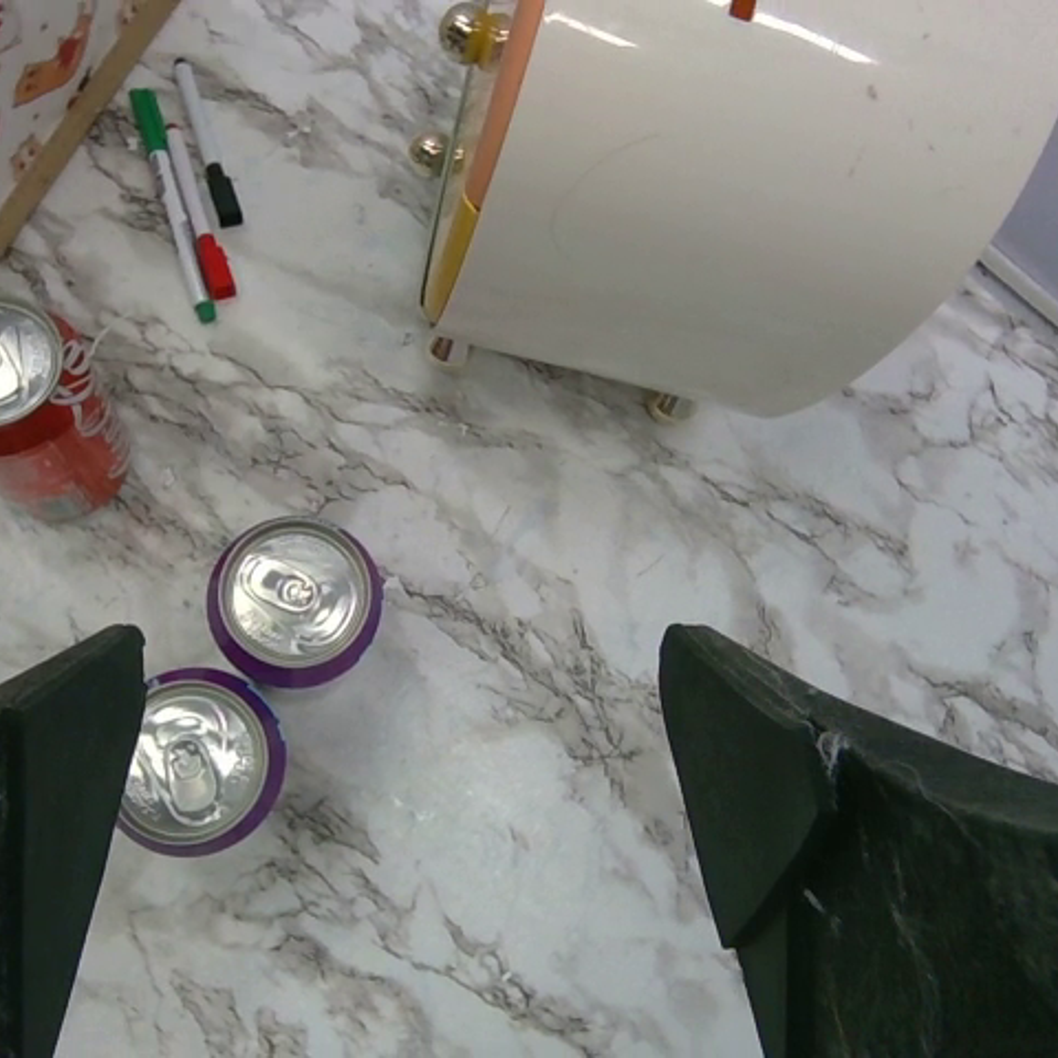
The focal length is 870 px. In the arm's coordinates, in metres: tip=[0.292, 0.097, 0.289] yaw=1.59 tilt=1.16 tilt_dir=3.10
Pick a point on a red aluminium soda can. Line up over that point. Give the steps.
Red aluminium soda can: at (1, 375)
Going straight down, the gripper lands at: (329, 731)
Error right in the image ≈ -0.127 m
Error up in the image ≈ 0.118 m
Image right, in the arm's axes = (cos(yaw), sin(yaw)) = (cos(1.59), sin(1.59)) = (-0.019, 1.000)
Image up, in the arm's axes = (-sin(yaw), cos(yaw)) = (-1.000, -0.019)
Move = error right × image right + error up × image up = -0.127 × (-0.019, 1.000) + 0.118 × (-1.000, -0.019) = (-0.116, -0.129) m
Goal = tip + move = (0.292, 0.097) + (-0.116, -0.129) = (0.176, -0.032) m
Length of the move = √((-0.116)² + (-0.129)²) = 0.173 m
Lined up to begin with (within 0.02 m)? 0.173 ≥ 0.02, so no
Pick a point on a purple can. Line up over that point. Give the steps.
Purple can: at (294, 585)
Going straight down, the gripper lands at: (329, 731)
Error right in the image ≈ -0.019 m
Error up in the image ≈ 0.045 m
Image right, in the arm's axes = (cos(yaw), sin(yaw)) = (cos(1.59), sin(1.59)) = (-0.019, 1.000)
Image up, in the arm's axes = (-sin(yaw), cos(yaw)) = (-1.000, -0.019)
Move = error right × image right + error up × image up = -0.019 × (-0.019, 1.000) + 0.045 × (-1.000, -0.019) = (-0.045, -0.020) m
Goal = tip + move = (0.292, 0.097) + (-0.045, -0.020) = (0.247, 0.077) m
Length of the move = √((-0.045)² + (-0.020)²) = 0.049 m
Lined up to begin with (within 0.02 m)? 0.049 ≥ 0.02, so no
